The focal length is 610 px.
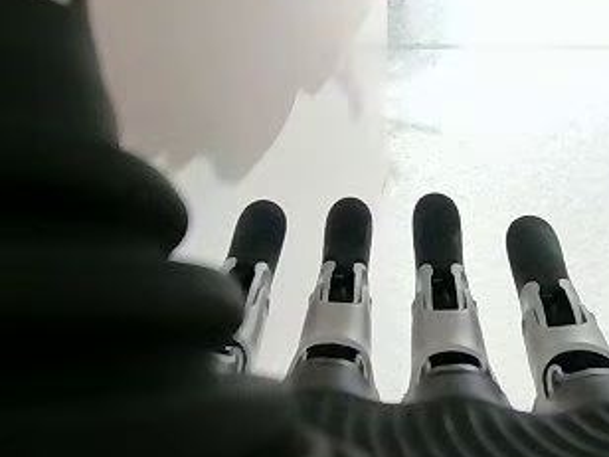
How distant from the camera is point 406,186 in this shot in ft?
2.089

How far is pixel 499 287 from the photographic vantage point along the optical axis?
0.674 meters

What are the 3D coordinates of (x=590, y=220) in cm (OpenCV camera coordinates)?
(29.3, -0.7, 62.5)

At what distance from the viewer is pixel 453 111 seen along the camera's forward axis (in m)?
0.594

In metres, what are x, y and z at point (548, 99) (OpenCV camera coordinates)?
(0.238, -0.122, 0.575)

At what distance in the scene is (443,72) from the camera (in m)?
0.578

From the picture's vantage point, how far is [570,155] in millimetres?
598

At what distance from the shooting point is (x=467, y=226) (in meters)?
0.647

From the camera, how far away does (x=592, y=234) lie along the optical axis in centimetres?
63.2

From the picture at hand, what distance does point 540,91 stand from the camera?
573 millimetres

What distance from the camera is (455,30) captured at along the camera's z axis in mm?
559

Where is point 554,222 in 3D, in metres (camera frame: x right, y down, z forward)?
(0.258, -0.005, 0.631)
